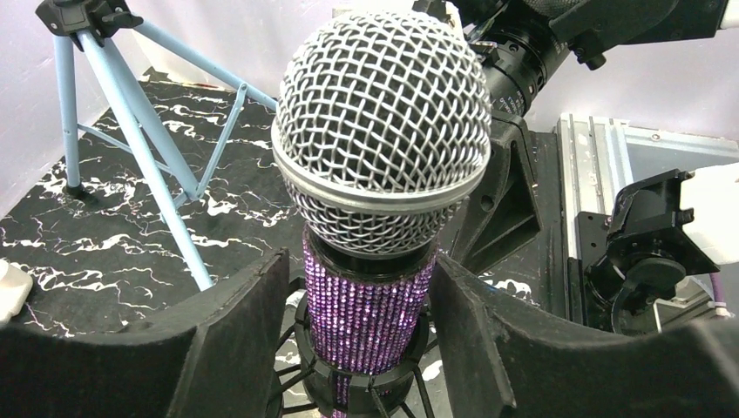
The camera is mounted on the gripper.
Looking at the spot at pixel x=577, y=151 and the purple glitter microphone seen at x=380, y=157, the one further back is the spot at pixel x=577, y=151.
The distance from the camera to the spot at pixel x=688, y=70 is 48.9 cm.
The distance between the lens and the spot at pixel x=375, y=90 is 7.0 cm.
